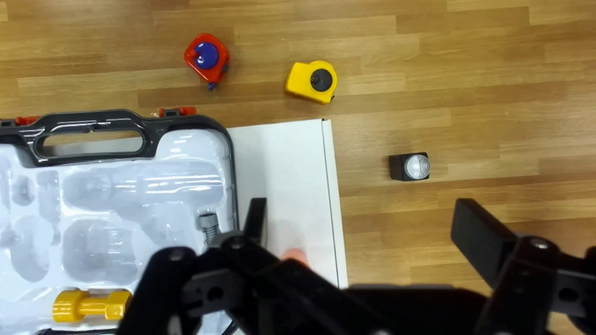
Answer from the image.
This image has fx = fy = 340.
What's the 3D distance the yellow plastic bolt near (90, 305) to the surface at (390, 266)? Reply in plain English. Straight line: 37.0 cm.
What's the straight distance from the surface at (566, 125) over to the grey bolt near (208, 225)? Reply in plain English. ~50.3 cm
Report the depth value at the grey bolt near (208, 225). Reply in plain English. Approximately 33.1 cm.
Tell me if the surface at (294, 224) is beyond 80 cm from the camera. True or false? false
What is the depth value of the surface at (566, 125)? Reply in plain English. 48.3 cm.
